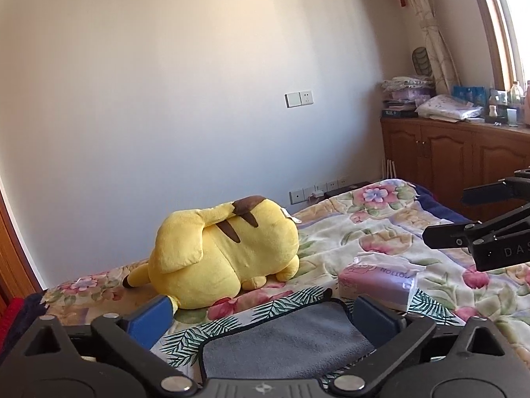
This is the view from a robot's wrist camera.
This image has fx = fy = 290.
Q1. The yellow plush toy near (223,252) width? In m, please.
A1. 0.224 metres

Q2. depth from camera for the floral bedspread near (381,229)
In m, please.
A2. 0.870 metres

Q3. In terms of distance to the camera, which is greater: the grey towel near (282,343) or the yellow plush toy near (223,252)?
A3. The yellow plush toy

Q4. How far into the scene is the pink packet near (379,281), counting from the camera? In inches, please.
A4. 20.9 inches

